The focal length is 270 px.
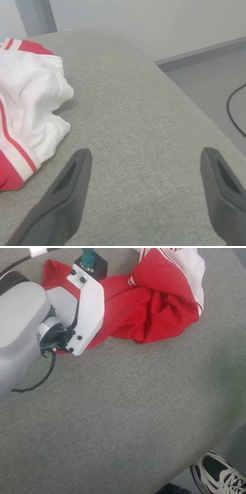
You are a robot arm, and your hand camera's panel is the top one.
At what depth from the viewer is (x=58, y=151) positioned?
0.244 metres

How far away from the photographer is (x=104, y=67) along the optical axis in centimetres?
34.7

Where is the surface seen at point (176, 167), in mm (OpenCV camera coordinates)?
(46, 38, 231)

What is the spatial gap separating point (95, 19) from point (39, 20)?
0.427ft

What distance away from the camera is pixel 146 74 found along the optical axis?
34.0 cm

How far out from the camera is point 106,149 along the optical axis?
246 millimetres

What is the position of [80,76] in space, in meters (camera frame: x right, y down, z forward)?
(-0.052, -0.056, 0.328)

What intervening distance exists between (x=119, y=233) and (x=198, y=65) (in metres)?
0.898

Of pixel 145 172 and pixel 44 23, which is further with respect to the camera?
pixel 44 23

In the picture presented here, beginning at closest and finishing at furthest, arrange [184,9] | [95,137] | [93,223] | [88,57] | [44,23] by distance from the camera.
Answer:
[93,223] → [95,137] → [88,57] → [44,23] → [184,9]

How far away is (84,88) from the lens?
0.311m

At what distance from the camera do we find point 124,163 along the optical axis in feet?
0.770

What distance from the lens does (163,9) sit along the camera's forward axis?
72.2 cm

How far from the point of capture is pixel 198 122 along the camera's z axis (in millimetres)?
277

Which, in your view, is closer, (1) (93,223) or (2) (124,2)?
(1) (93,223)

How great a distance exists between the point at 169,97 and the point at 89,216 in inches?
6.37

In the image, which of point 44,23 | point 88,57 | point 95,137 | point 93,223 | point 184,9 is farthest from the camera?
point 184,9

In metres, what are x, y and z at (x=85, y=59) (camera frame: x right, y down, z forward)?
(-0.049, -0.084, 0.357)

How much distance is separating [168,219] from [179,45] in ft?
2.365

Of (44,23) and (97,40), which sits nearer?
(97,40)

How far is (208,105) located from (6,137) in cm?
71.5

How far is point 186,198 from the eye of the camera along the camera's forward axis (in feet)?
0.683

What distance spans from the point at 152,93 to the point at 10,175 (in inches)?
6.72
